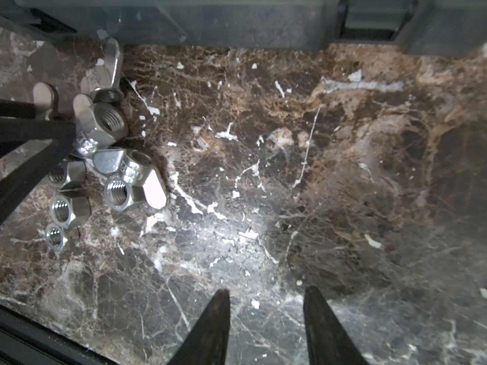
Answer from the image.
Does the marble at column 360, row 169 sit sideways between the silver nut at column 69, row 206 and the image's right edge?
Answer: yes
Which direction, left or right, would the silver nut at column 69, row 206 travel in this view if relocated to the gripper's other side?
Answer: right
